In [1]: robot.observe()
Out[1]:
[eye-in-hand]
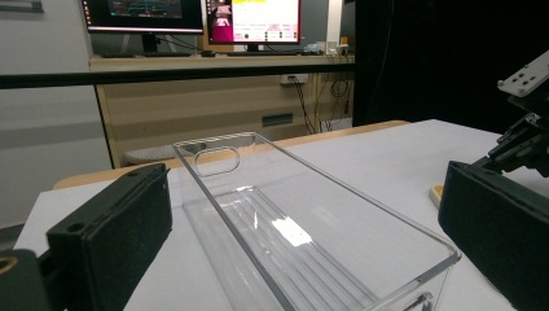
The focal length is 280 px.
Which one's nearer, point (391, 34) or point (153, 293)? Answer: Point (153, 293).
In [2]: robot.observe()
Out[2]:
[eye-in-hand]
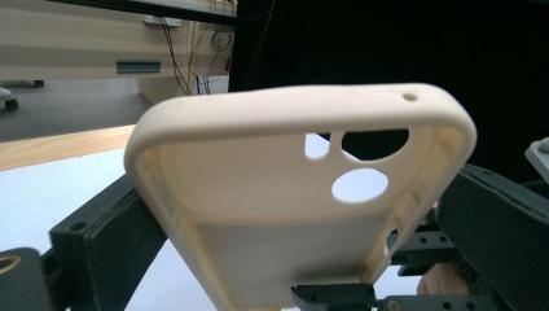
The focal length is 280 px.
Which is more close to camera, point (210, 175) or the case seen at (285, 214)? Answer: Point (210, 175).
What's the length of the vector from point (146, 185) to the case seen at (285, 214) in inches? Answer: 1.9 inches.
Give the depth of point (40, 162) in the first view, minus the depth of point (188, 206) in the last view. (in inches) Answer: 43.6 inches.
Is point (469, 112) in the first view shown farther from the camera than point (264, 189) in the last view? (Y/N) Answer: Y.
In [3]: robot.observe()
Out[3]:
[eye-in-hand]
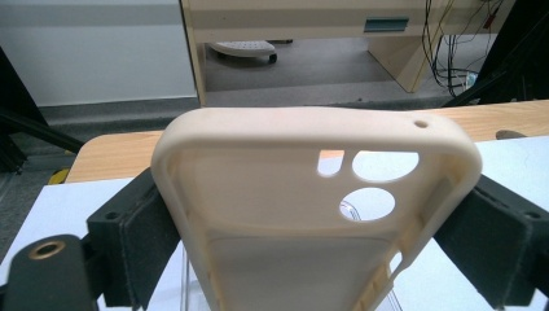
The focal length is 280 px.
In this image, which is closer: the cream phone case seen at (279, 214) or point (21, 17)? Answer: The cream phone case seen at (279, 214).
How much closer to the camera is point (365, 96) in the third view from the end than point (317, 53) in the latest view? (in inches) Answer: 13.4 inches.
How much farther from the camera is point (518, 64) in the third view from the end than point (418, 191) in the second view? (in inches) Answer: 40.4 inches.
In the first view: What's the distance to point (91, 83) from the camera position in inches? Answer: 37.1 inches.
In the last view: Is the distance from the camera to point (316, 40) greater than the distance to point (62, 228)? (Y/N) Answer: Y.
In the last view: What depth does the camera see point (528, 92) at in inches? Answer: 47.7 inches.
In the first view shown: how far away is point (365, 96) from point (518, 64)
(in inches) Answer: 26.4 inches.
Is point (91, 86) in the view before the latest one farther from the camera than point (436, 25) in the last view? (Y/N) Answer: Y.
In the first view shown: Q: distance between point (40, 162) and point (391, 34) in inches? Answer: 69.4 inches.
